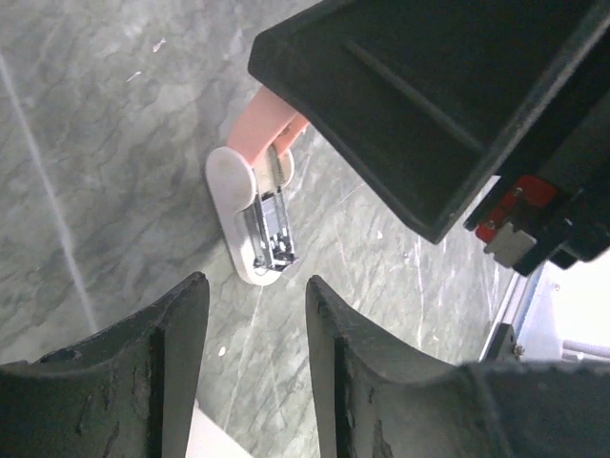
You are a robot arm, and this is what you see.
The direct distance between pixel <269, 86> and the metal staple channel at <272, 229> works out to 0.066 meters.
The direct distance between pixel <24, 122> and pixel <360, 404> works out to 0.126 meters.
The direct distance between pixel <326, 344> and pixel <270, 388> works out to 0.120 meters.
The direct distance between pixel <604, 333> and pixel <190, 232> works out to 0.699 meters.
Between pixel <24, 122> and the metal staple channel at <272, 229>, the object deeper in the scene is the metal staple channel at <272, 229>.
Weighing pixel <190, 232> against pixel <326, 344> for camera distance, the nearer is pixel <326, 344>.
The difference in camera distance, pixel <604, 333> minus pixel <269, 86>, is 0.513 meters.
